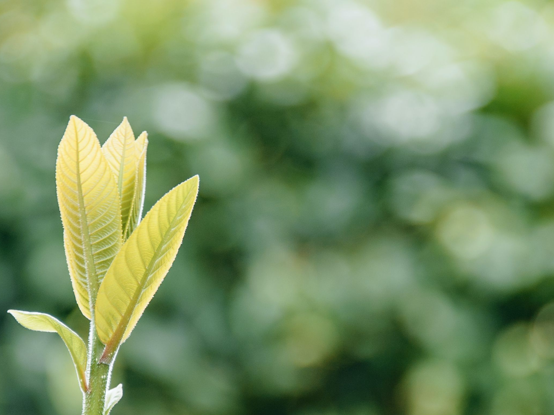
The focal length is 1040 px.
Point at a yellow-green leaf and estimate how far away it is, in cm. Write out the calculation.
Pixel: (85, 210)
Endpoints: (78, 118), (91, 316)
Size in the image = √((91 - 78)² + (316 - 118)²) = 198 px
Actual size ≈ 5.3 cm
Depth = focal length × actual size / size in the image = 1040 × 5.3 / 198 = 27.8 cm
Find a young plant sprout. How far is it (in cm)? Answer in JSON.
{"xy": [107, 285], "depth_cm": 26.8}
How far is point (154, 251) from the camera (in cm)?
26.9
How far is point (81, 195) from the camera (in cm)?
27.5
